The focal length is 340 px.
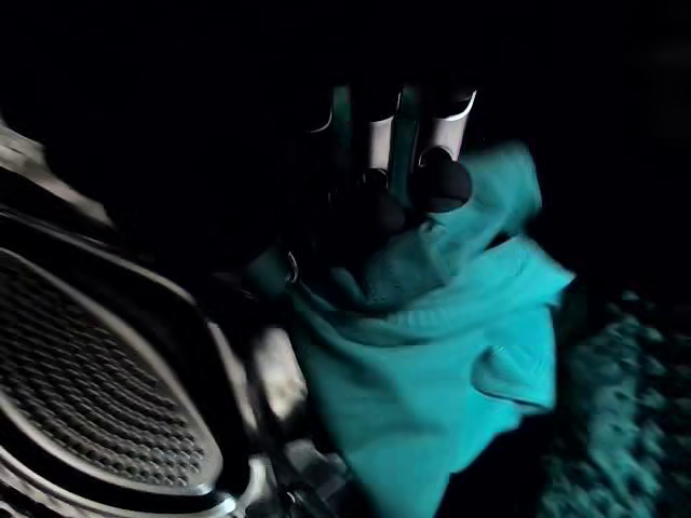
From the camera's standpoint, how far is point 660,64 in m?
0.072

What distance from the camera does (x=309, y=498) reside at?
98 mm

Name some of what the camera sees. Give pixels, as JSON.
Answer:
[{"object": "perforated drum wall", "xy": [98, 410]}]

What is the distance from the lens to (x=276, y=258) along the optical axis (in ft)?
0.297

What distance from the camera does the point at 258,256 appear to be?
0.092 meters

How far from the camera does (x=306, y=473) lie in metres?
0.098
